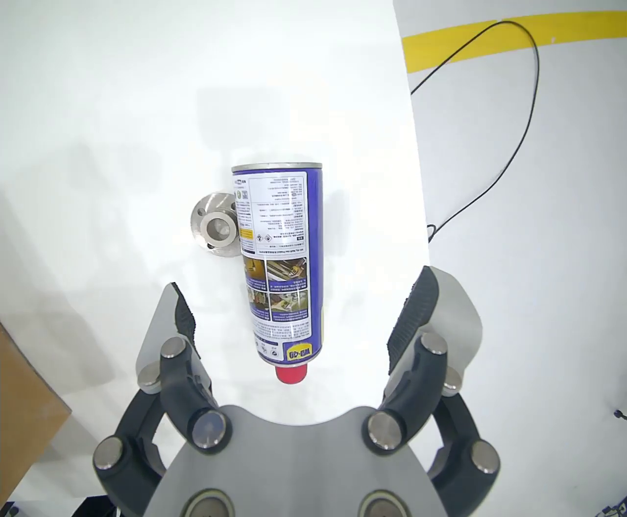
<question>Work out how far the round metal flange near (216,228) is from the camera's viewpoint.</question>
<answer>Approximately 200 mm.</answer>
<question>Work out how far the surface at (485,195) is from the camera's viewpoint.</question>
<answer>Approximately 847 mm.</answer>
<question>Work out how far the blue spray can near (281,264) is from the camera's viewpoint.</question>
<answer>Approximately 163 mm.</answer>
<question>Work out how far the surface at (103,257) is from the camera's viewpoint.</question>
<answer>Approximately 214 mm.</answer>
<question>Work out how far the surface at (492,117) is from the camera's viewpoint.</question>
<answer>Approximately 759 mm.</answer>
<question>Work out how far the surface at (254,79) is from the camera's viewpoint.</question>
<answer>Approximately 172 mm.</answer>
